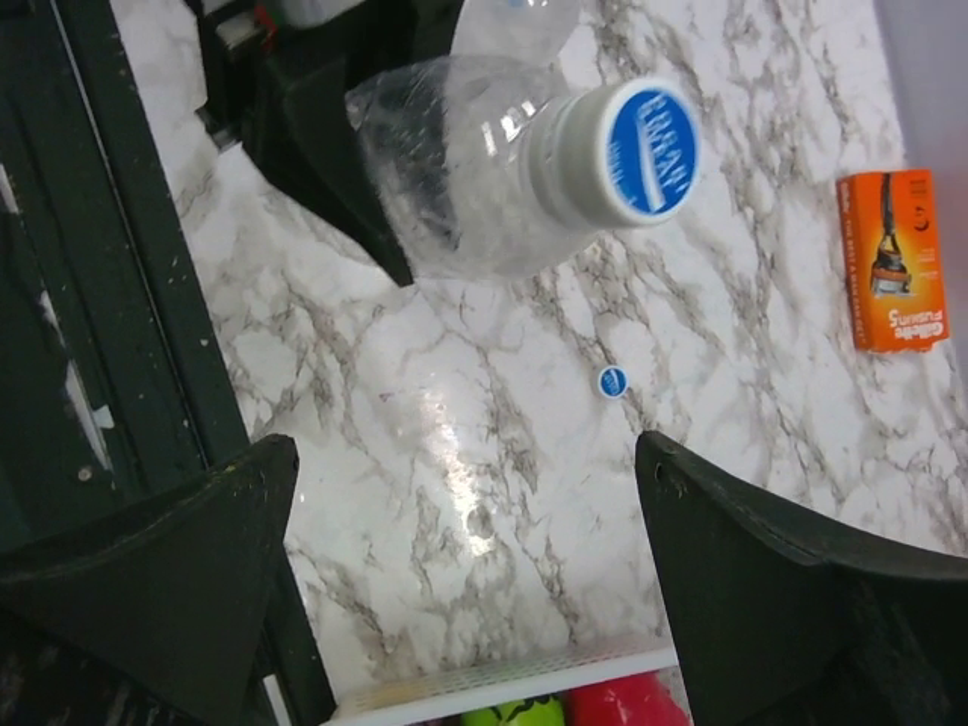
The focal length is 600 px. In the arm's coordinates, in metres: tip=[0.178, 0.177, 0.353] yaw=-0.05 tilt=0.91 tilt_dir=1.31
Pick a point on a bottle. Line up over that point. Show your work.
Bottle: pixel (499, 167)
Going straight down, the gripper lands at: (372, 398)
Offset right in the image ~ 0.006 m
Offset up in the image ~ 0.065 m
Image right, in the arm's axes = (cos(yaw), sin(yaw)) = (cos(-0.05), sin(-0.05)) = (0.999, -0.050)
Image up, in the arm's axes = (-sin(yaw), cos(yaw)) = (0.050, 0.999)
Move = offset right * image right + offset up * image up = 0.006 * (0.999, -0.050) + 0.065 * (0.050, 0.999) = (0.009, 0.065) m
Target = tip + move = (0.178, 0.177) + (0.009, 0.065) = (0.187, 0.242) m
Length of the move = sqrt(0.009**2 + 0.065**2) = 0.066 m
Lined up before moving (within 0.02 m)? 0.066 >= 0.02, so no
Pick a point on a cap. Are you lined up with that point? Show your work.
Cap: pixel (613, 150)
Going straight down, the gripper lands at: (372, 398)
Offset right in the image ~ 0.021 m
Offset up in the image ~ 0.060 m
Image right, in the arm's axes = (cos(yaw), sin(yaw)) = (cos(-0.05), sin(-0.05)) = (0.999, -0.050)
Image up, in the arm's axes = (-sin(yaw), cos(yaw)) = (0.050, 0.999)
Move = offset right * image right + offset up * image up = 0.021 * (0.999, -0.050) + 0.060 * (0.050, 0.999) = (0.024, 0.059) m
Target = tip + move = (0.178, 0.177) + (0.024, 0.059) = (0.202, 0.236) m
Length of the move = sqrt(0.024**2 + 0.059**2) = 0.064 m
Lined up (within 0.02 m)? 0.064 >= 0.02, so no
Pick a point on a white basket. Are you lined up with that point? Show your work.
White basket: pixel (459, 691)
Going straight down, the gripper lands at: (372, 398)
Offset right in the image ~ 0.049 m
Offset up in the image ~ -0.197 m
Image right, in the arm's axes = (cos(yaw), sin(yaw)) = (cos(-0.05), sin(-0.05)) = (0.999, -0.050)
Image up, in the arm's axes = (-sin(yaw), cos(yaw)) = (0.050, 0.999)
Move = offset right * image right + offset up * image up = 0.049 * (0.999, -0.050) + (-0.197) * (0.050, 0.999) = (0.039, -0.199) m
Target = tip + move = (0.178, 0.177) + (0.039, -0.199) = (0.217, -0.022) m
Length of the move = sqrt(0.039**2 + (-0.199)**2) = 0.203 m
Lined up (within 0.02 m)? 0.203 >= 0.02, so no
